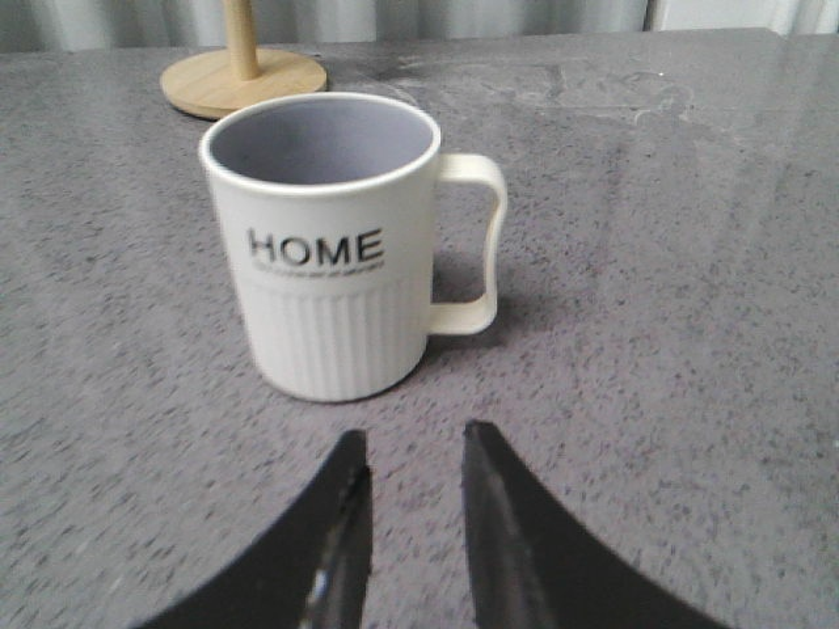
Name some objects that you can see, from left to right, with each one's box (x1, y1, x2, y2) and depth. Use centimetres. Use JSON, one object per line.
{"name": "wooden stand", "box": [160, 0, 326, 119], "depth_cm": 49.7}
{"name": "white mug", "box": [199, 93, 507, 401], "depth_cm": 19.7}

